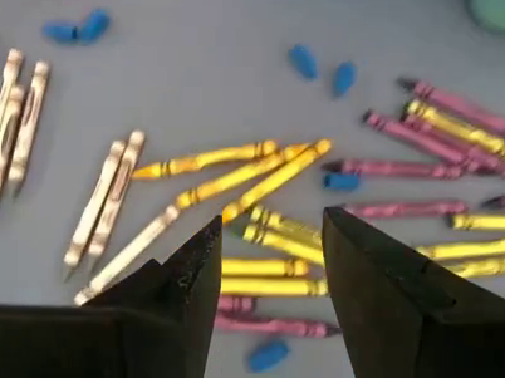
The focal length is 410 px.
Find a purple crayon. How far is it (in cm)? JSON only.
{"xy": [444, 99], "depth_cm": 27.3}
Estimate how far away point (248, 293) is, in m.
0.240
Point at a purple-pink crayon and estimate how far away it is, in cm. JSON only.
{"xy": [235, 322], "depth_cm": 23.5}
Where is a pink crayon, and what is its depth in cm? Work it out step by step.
Position in the image: (382, 124)
Opposite edges: (364, 115), (478, 167)
Span in pixels = √((478 − 364)² + (167 − 115)²) = 125 px
Physical span ≈ 8.2 cm
Distance from the camera = focal length × physical span ÷ span in pixels = 410 × 8.2 ÷ 125 = 26.9 cm
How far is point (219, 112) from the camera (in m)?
0.270
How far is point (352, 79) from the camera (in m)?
0.274
